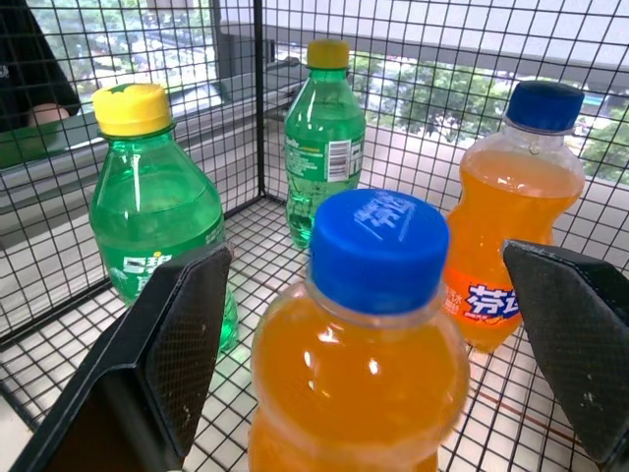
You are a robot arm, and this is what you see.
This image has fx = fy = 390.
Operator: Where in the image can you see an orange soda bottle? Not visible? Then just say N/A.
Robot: <365, 344>
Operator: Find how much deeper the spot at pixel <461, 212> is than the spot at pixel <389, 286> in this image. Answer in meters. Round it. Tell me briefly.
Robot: Close to 0.14 metres.
